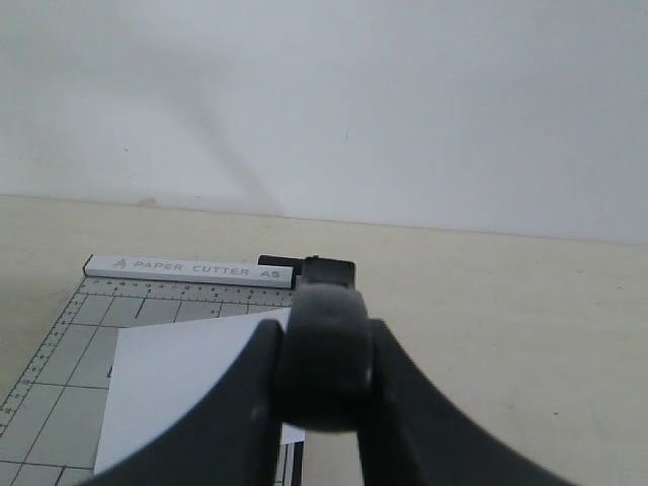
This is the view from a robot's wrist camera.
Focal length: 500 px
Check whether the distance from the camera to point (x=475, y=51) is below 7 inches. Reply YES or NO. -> NO
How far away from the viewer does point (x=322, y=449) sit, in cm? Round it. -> 32 centimetres
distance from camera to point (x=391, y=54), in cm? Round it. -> 43 centimetres
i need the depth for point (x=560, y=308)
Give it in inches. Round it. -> 17 inches
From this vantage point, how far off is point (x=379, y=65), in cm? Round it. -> 44 centimetres
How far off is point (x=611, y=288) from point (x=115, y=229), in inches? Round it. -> 19 inches
